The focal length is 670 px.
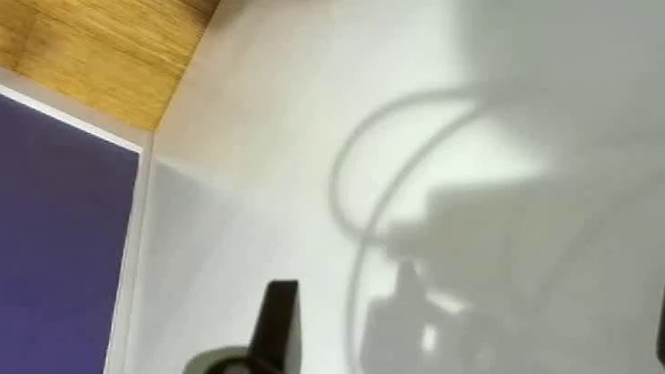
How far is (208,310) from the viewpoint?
582mm

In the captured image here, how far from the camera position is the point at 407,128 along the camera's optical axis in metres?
0.391

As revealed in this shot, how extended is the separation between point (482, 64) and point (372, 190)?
0.098 metres

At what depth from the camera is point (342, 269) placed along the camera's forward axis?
1.280 ft

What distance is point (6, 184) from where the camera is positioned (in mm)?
970

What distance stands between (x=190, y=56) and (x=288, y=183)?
0.857 meters

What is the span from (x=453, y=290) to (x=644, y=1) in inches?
5.42

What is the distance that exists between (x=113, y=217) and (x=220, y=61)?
0.944ft

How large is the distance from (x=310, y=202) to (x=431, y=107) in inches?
5.28

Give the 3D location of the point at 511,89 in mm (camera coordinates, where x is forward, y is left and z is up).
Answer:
(315, -84, 45)

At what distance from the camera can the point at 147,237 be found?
97.3 cm

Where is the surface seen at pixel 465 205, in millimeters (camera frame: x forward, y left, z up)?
(308, -62, -9)

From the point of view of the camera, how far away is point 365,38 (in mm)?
512

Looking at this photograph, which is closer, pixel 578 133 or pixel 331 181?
pixel 578 133

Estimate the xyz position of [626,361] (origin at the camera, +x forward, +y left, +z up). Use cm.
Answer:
(20.3, -9.1, -5.4)

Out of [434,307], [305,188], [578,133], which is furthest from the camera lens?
[305,188]

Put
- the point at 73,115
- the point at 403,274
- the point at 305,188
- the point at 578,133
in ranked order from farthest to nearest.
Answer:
the point at 73,115 → the point at 305,188 → the point at 403,274 → the point at 578,133

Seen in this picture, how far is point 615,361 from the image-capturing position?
0.206 meters

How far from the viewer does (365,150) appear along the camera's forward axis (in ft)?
1.408

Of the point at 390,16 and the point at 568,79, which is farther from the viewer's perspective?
the point at 390,16

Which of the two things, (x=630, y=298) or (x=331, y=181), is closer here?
(x=630, y=298)

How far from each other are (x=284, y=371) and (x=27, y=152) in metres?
1.062

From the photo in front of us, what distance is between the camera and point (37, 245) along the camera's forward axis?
0.885 metres
